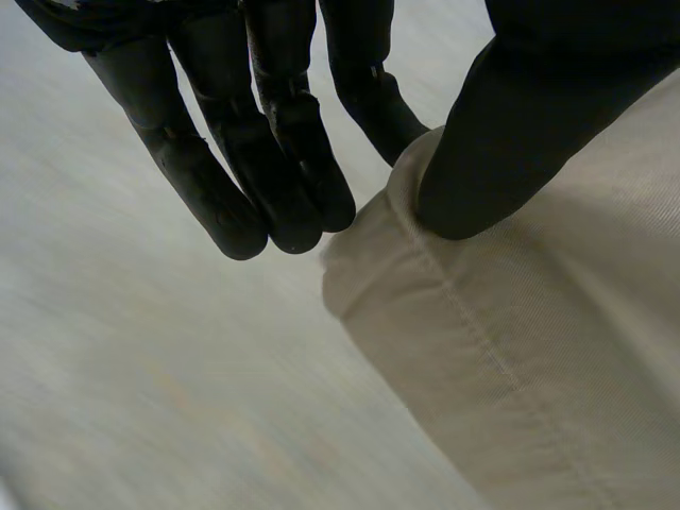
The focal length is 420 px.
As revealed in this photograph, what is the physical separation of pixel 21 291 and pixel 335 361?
47.3 centimetres

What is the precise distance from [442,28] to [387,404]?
0.66 m

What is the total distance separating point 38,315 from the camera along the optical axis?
605mm

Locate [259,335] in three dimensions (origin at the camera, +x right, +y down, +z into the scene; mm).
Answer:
(-117, 110, 600)

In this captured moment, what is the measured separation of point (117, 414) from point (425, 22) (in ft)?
2.71

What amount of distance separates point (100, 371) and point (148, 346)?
75 mm

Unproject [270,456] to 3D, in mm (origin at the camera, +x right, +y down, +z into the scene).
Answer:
(-93, 261, 548)

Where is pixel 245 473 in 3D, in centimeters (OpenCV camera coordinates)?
(-12.5, 28.3, 54.5)

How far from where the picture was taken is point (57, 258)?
2.032 feet

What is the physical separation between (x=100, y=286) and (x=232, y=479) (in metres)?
0.34

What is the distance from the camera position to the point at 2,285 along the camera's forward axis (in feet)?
2.00

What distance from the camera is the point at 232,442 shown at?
1.857 feet

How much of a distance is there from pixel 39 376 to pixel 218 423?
266 millimetres

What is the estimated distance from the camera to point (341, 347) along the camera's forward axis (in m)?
0.59

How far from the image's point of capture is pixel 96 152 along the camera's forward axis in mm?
646

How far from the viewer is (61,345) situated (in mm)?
598

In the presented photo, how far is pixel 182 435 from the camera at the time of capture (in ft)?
1.88

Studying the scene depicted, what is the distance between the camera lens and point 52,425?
1.890ft
